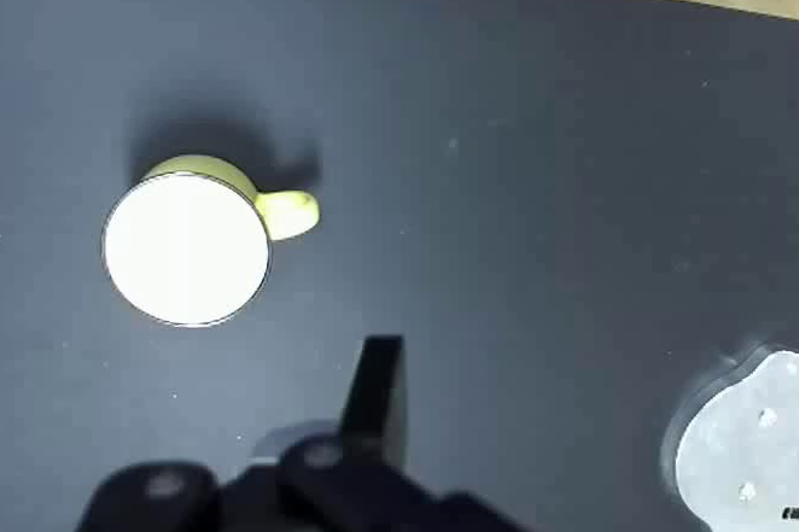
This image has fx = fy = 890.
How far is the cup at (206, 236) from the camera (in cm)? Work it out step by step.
Real span ~ 9.0 cm
Opposite edges: (141, 181), (261, 283)
Span in pixels = sqrt((261 - 141)**2 + (283 - 181)**2) = 157 px
Depth = focal length * real span / span in pixels = 890 * 9.0 / 157 = 51.0 cm
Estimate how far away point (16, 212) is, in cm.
57.3
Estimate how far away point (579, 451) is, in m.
0.737
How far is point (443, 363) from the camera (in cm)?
68.0
